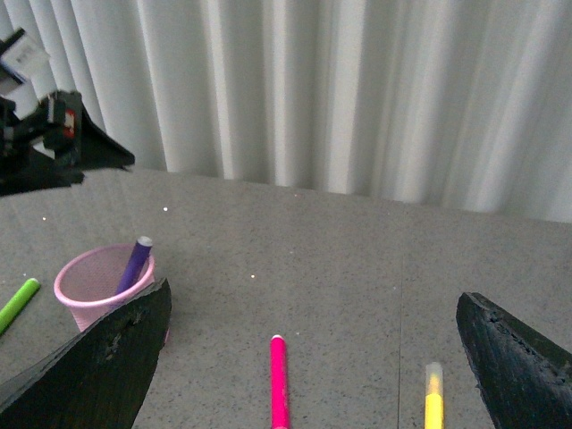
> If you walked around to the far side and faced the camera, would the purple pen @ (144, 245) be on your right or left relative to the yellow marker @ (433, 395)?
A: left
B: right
B
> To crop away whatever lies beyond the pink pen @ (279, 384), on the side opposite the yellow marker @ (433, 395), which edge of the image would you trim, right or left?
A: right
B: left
B
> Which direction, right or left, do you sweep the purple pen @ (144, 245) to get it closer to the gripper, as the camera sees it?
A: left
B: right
B
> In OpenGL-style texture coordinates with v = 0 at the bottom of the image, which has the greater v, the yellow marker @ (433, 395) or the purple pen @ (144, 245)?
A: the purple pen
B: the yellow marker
A
